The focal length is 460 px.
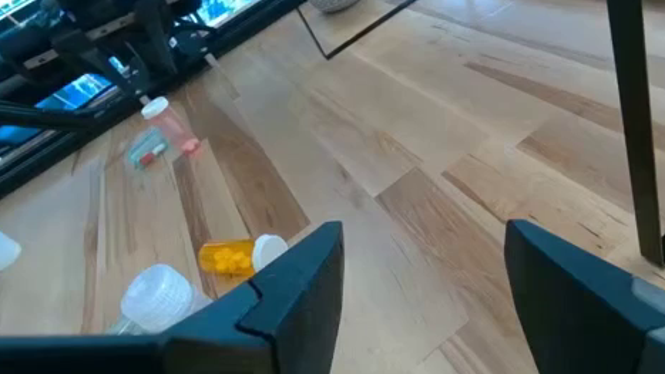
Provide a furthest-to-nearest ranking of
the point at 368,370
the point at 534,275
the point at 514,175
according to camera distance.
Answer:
1. the point at 514,175
2. the point at 368,370
3. the point at 534,275

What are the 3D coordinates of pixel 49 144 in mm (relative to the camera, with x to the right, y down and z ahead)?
(-396, -62, 692)

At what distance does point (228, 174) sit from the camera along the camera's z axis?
0.434 meters

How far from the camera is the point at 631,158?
6.15 inches

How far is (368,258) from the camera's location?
28.1cm

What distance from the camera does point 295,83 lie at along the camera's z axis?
1.654 ft

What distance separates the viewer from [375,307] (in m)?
0.254

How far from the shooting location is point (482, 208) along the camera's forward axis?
0.865 feet

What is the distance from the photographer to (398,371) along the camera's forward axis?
22.3 cm

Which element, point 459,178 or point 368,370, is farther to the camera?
point 459,178

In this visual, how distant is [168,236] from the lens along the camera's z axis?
406 millimetres

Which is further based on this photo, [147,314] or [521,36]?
[521,36]

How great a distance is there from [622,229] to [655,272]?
0.027 meters

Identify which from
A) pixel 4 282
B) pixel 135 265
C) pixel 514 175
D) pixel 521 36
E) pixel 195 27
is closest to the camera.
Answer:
pixel 514 175

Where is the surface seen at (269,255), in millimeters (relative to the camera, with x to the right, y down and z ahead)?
(-38, 43, 302)

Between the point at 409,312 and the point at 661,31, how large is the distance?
0.258 metres

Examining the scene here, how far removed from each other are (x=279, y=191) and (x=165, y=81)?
0.392m

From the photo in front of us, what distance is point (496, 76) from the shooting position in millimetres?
342

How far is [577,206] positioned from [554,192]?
0.62 inches

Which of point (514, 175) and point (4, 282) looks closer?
point (514, 175)

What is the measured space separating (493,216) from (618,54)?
0.457ft

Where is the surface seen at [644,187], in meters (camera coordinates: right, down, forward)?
(0.119, 0.000, 0.162)

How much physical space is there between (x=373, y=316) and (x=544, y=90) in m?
0.193
